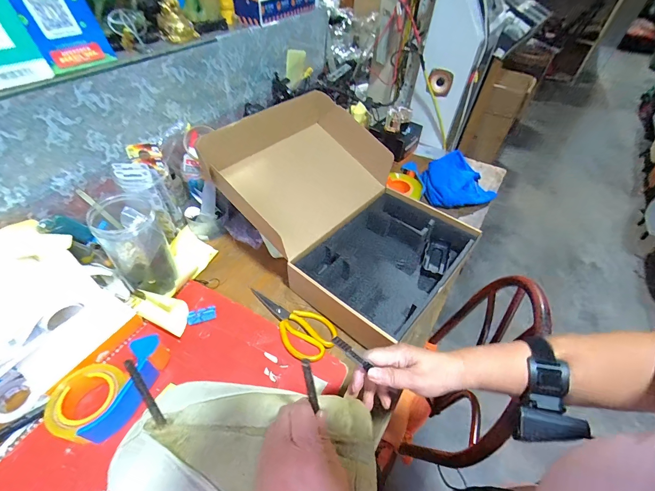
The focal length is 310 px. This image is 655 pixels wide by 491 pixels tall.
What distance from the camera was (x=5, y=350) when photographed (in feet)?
1.426

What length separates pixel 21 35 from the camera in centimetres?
48.9

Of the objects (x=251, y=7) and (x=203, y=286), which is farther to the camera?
(x=251, y=7)

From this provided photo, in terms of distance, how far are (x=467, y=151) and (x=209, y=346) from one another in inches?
79.42

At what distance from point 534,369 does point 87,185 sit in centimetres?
79.5

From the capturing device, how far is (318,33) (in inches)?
40.23

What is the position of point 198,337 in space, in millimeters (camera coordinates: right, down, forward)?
(-237, 169, 576)

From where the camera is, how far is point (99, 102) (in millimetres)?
586

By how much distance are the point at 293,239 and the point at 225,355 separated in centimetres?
26.3

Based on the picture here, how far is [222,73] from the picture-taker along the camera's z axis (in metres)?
0.778

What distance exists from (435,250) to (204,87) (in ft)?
2.226

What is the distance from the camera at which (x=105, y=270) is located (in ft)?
1.940

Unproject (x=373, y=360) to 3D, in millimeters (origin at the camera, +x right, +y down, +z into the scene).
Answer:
(52, 131, 355)

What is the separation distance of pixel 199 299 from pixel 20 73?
1.518ft

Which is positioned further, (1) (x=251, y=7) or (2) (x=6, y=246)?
(1) (x=251, y=7)

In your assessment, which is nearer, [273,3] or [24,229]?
[24,229]

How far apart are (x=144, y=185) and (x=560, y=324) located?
1788mm

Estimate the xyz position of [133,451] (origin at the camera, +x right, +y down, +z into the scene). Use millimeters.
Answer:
(-198, 211, 320)

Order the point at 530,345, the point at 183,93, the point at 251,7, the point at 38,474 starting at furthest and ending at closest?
the point at 251,7, the point at 183,93, the point at 38,474, the point at 530,345

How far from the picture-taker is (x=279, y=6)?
87.9 cm

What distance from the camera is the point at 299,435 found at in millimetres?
252

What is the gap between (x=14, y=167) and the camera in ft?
1.710

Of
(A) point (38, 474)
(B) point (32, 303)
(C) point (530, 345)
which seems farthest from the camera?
(B) point (32, 303)
